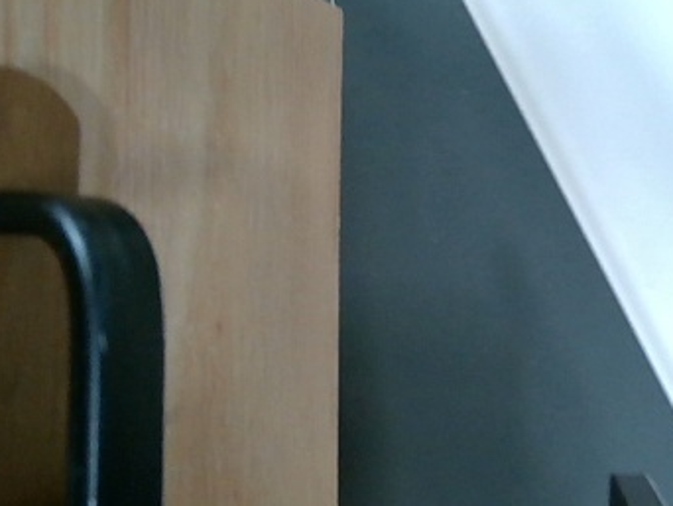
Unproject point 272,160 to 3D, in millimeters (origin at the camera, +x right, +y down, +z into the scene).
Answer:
(-17, -25, 210)

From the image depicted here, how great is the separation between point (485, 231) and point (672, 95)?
10.7 centimetres

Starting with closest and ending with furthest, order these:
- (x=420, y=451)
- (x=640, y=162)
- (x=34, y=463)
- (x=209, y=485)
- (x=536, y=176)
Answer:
(x=34, y=463) → (x=209, y=485) → (x=640, y=162) → (x=536, y=176) → (x=420, y=451)

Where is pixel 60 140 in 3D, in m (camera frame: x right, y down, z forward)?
(-0.056, -0.023, 0.161)

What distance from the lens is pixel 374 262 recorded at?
0.403 metres

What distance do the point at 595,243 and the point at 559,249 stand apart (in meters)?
0.017

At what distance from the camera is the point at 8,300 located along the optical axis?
0.152 meters

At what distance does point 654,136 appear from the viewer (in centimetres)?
32.1

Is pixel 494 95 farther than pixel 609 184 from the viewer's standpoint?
Yes

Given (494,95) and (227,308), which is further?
(494,95)

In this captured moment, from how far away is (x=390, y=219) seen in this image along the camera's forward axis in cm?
39.7

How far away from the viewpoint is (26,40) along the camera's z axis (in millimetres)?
159

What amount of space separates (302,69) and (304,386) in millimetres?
91

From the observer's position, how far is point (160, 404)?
0.426 feet

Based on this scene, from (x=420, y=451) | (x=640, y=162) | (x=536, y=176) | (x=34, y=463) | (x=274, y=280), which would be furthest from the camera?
(x=420, y=451)

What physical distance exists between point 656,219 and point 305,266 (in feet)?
0.598

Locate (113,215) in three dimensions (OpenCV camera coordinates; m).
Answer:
(-0.037, -0.006, 0.133)

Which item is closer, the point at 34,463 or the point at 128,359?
the point at 128,359

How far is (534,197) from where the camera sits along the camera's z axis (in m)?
0.353

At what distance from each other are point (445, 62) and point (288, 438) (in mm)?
234

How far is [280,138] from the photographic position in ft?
0.699

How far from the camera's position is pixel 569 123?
342mm
